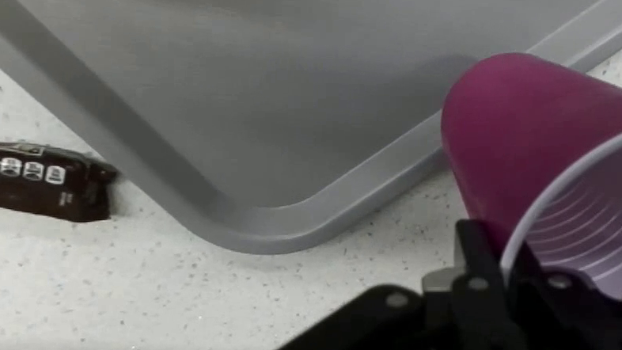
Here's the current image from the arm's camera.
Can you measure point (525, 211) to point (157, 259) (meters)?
0.239 meters
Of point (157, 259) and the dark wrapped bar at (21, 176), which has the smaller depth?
The dark wrapped bar at (21, 176)
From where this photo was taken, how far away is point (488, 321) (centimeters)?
10.3 centimeters
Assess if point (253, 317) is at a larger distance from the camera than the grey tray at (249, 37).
Yes
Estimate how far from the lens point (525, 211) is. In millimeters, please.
136 millimeters
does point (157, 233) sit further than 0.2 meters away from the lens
Yes
